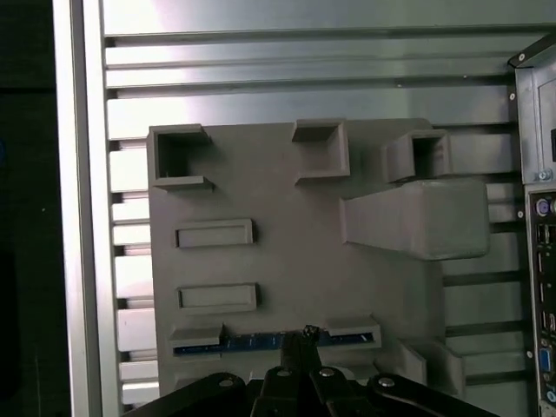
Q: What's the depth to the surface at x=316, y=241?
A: It's roughly 10 inches from the lens.
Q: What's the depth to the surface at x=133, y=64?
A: It's roughly 10 inches from the lens.
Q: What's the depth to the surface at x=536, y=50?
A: It's roughly 10 inches from the lens.
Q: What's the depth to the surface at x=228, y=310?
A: It's roughly 9 inches from the lens.
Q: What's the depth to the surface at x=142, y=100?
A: It's roughly 10 inches from the lens.
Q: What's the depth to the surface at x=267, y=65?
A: It's roughly 10 inches from the lens.
